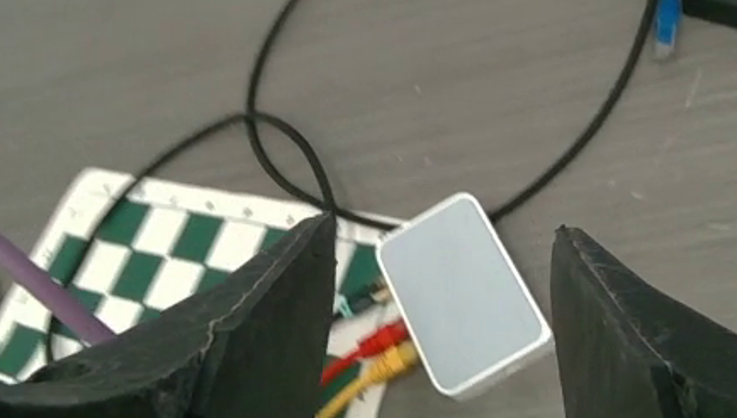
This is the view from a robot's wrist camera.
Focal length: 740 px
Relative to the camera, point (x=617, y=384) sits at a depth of 8.9 centimeters.
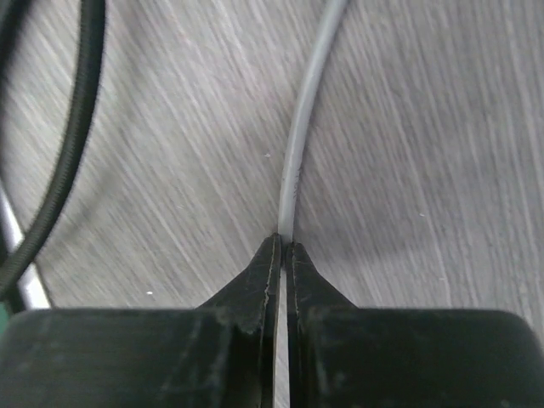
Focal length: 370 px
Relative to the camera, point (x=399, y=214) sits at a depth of 14.3 centimeters.
